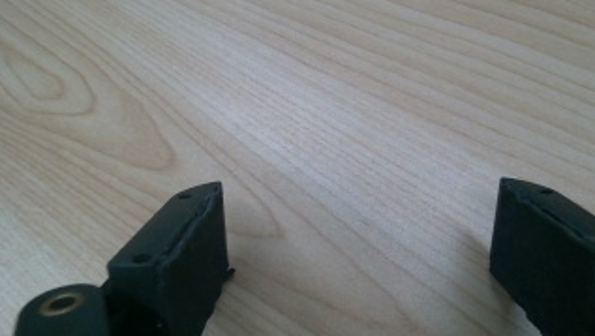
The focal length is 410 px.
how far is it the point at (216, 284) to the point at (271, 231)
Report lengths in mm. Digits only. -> 23
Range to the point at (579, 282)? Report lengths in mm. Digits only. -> 63
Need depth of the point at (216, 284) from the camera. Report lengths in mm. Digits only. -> 94
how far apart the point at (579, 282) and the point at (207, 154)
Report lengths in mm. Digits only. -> 98
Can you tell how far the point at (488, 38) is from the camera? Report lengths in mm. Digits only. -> 143
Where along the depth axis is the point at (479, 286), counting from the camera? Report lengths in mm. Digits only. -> 103
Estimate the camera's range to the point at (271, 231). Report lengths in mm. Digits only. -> 112
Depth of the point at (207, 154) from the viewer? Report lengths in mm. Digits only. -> 124
